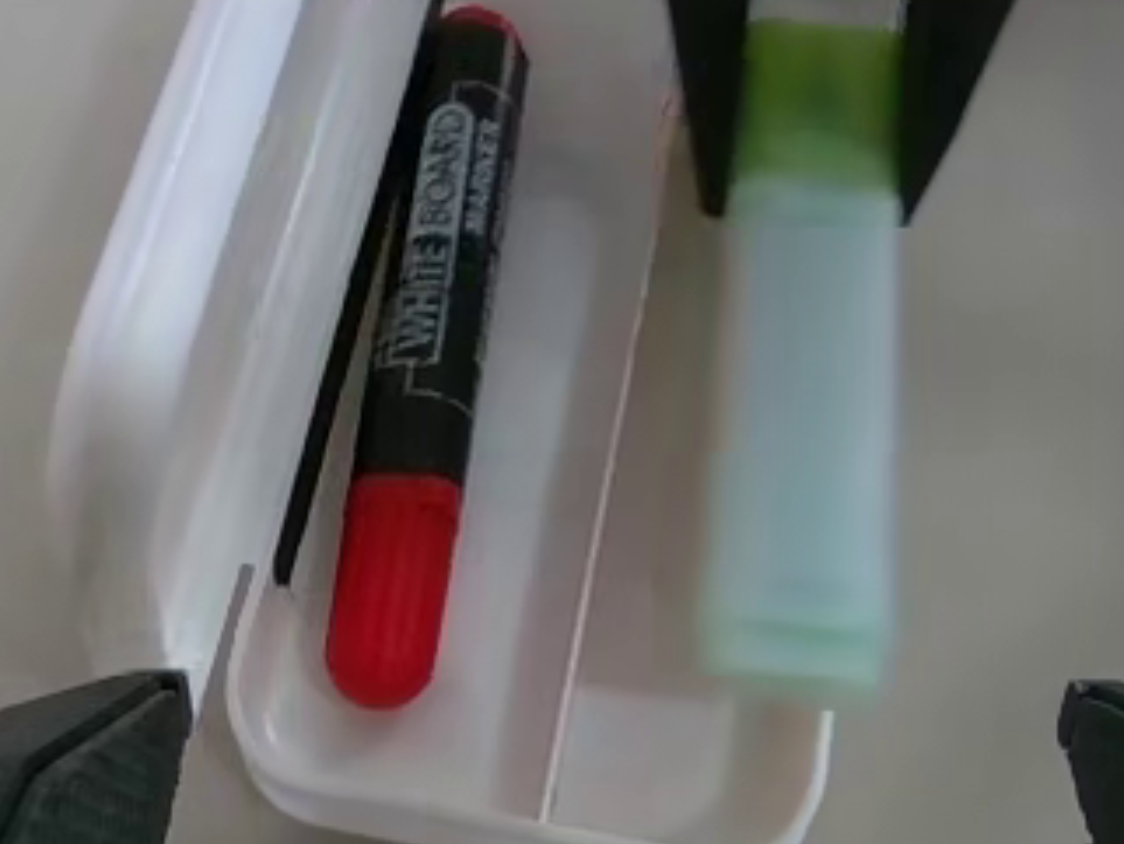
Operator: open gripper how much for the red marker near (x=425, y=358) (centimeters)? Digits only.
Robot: 1.7
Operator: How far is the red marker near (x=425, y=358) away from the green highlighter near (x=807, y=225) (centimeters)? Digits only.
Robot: 6.2
